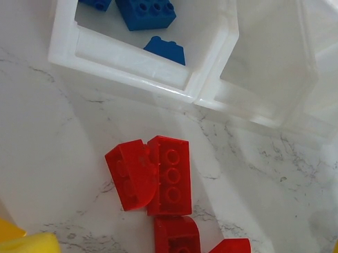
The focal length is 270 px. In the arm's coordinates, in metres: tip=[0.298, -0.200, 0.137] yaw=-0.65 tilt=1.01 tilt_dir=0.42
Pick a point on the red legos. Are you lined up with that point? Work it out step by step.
Red legos: at (170, 177)
Spot straight below the gripper: (88, 249)
Gap right in the picture ≈ 0.053 m
Gap up in the picture ≈ 0.058 m
Picture right, in the arm's axes = (cos(yaw), sin(yaw)) = (cos(-0.65), sin(-0.65)) = (0.796, -0.605)
Picture up, in the arm's axes = (-sin(yaw), cos(yaw)) = (0.605, 0.796)
Move = gap right × picture right + gap up × picture up = 0.053 × (0.796, -0.605) + 0.058 × (0.605, 0.796) = (0.077, 0.014) m
Goal = tip + move = (0.298, -0.200) + (0.077, 0.014) = (0.375, -0.186) m
Distance to move = √(0.077² + 0.014²) = 0.078 m
Lined up (within 0.02 m)? 0.078 ≥ 0.02, so no
